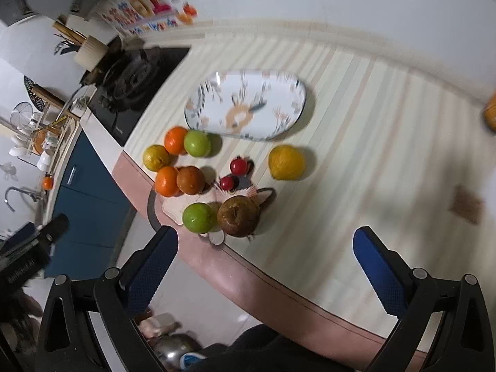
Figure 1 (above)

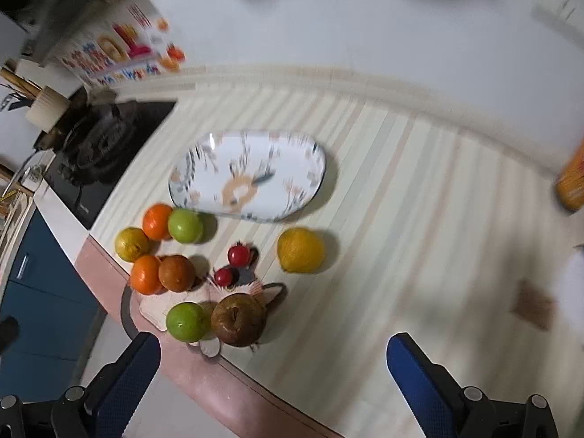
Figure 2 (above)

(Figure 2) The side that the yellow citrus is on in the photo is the left.
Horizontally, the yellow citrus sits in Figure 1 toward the left.
